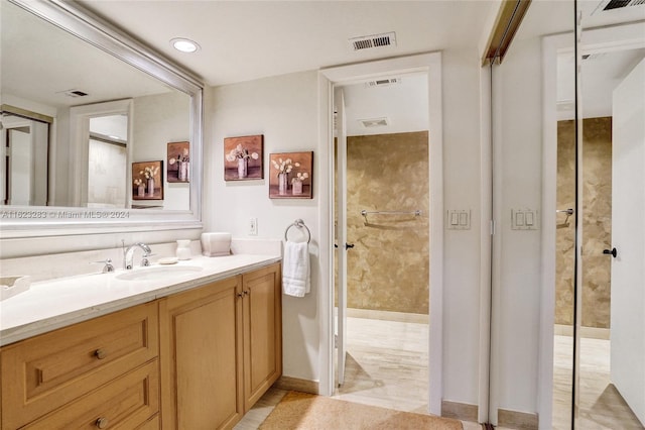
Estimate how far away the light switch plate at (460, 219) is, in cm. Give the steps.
Opposite edges: (445, 219), (471, 219)
Physical size ~ 14.5 cm
Apparent size = 471 - 445 = 26 px
Focal length ~ 310 px
Depth = focal length * physical size / apparent size = 310 * 14.5 / 26 = 172.9 cm
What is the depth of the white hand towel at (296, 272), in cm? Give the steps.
Opposite edges: (296, 242), (296, 297)
Physical size ~ 34.8 cm
Apparent size = 297 - 242 = 55 px
Depth = focal length * physical size / apparent size = 310 * 34.8 / 55 = 196.1 cm
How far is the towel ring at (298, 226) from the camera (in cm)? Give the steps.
Opposite edges: (283, 234), (311, 234)
Physical size ~ 18.2 cm
Apparent size = 311 - 283 = 28 px
Depth = focal length * physical size / apparent size = 310 * 18.2 / 28 = 201.5 cm
